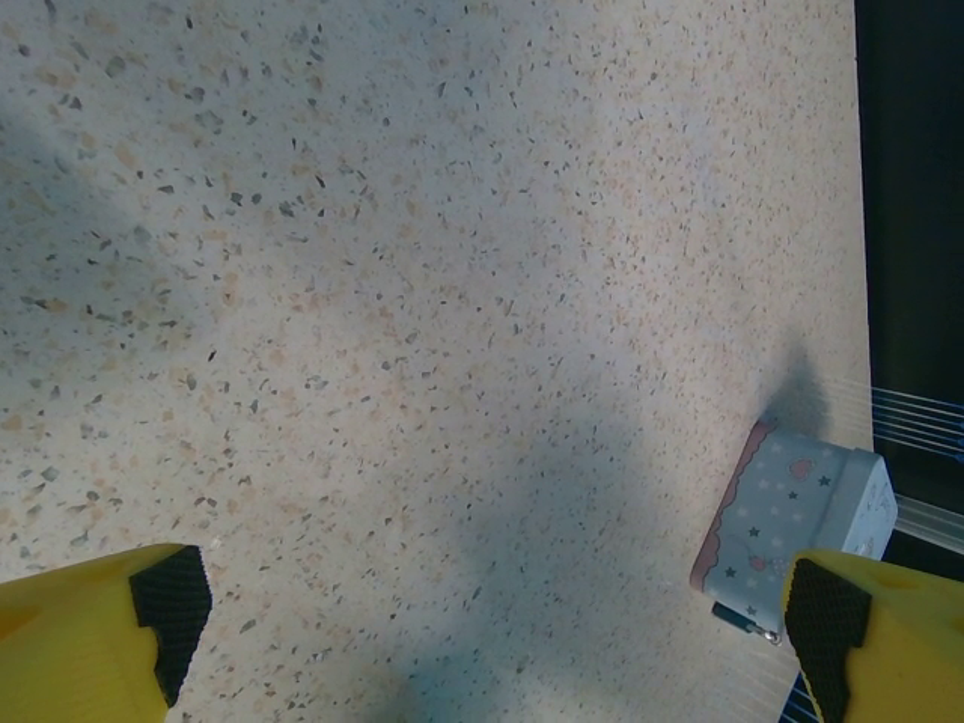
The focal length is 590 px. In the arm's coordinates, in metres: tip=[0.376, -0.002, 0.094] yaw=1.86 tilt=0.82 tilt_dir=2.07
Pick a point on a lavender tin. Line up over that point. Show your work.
Lavender tin: pixel (793, 518)
Where the gripper would land: (254, 424)
Error right in the picture: about 0.306 m
Error up in the picture: about -0.149 m
Picture right, in the arm's axes = (cos(yaw), sin(yaw)) = (cos(1.86), sin(1.86)) = (-0.285, 0.958)
Picture up, in the arm's axes = (-sin(yaw), cos(yaw)) = (-0.958, -0.285)
Move = error right * picture right + error up * picture up = 0.306 * (-0.285, 0.958) + (-0.149) * (-0.958, -0.285) = (0.056, 0.336) m
Target = tip + move = (0.376, -0.002) + (0.056, 0.336) = (0.432, 0.334) m
Distance to move = sqrt(0.056^2 + 0.336^2) = 0.341 m
Lined up already (within 0.02 m)? 0.341 >= 0.02, so no
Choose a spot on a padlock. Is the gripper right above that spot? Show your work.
Padlock: pixel (749, 612)
Where the gripper would land: (254, 424)
Error right in the picture: about 0.271 m
Error up in the picture: about -0.203 m
Picture right, in the arm's axes = (cos(yaw), sin(yaw)) = (cos(1.86), sin(1.86)) = (-0.285, 0.958)
Picture up, in the arm's axes = (-sin(yaw), cos(yaw)) = (-0.958, -0.285)
Move = error right * picture right + error up * picture up = 0.271 * (-0.285, 0.958) + (-0.203) * (-0.958, -0.285) = (0.117, 0.317) m
Target = tip + move = (0.376, -0.002) + (0.117, 0.317) = (0.493, 0.315) m
Distance to move = sqrt(0.117^2 + 0.317^2) = 0.338 m
Lined up (within 0.02 m)? 0.338 >= 0.02, so no
